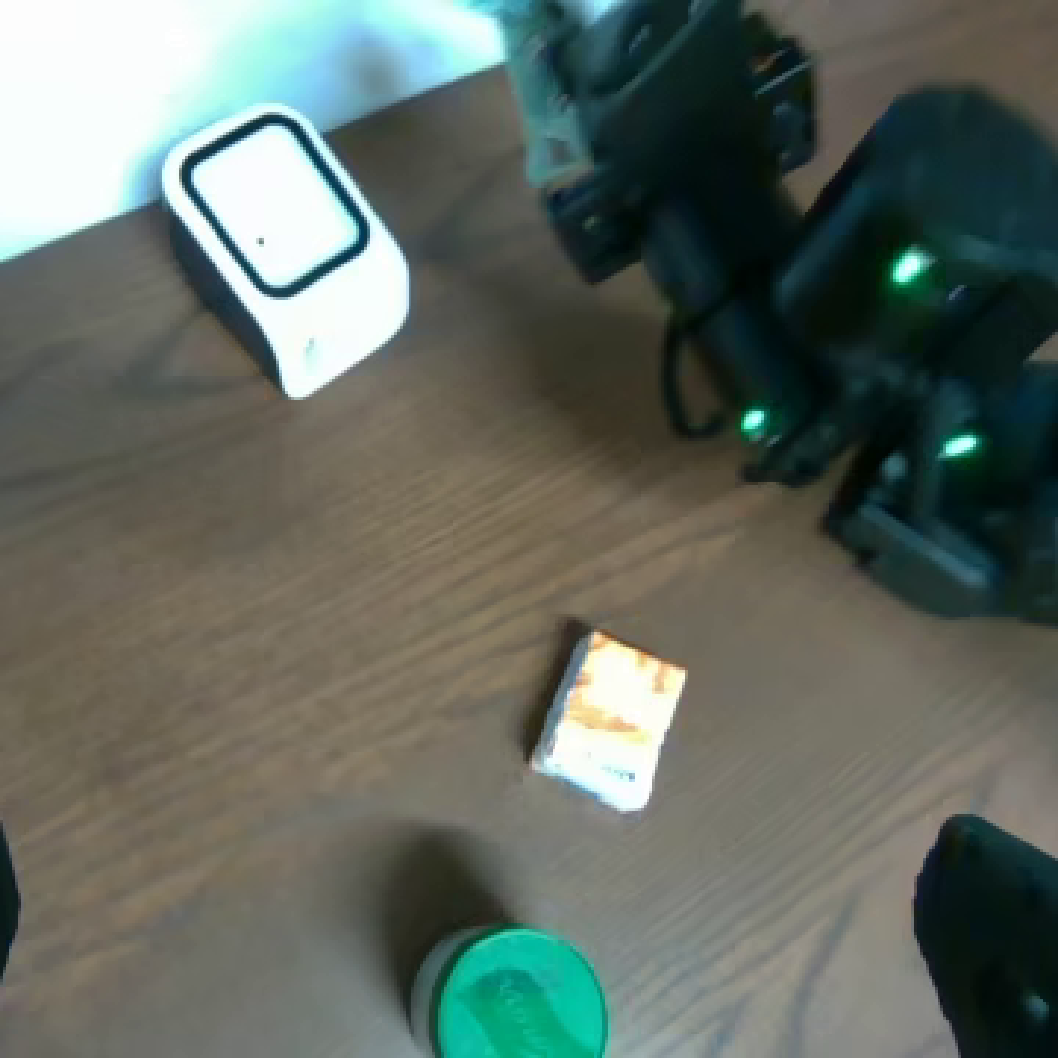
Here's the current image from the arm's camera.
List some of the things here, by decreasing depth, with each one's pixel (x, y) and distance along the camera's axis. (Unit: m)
small orange white box: [609, 718]; 0.458 m
green cylindrical container: [486, 991]; 0.357 m

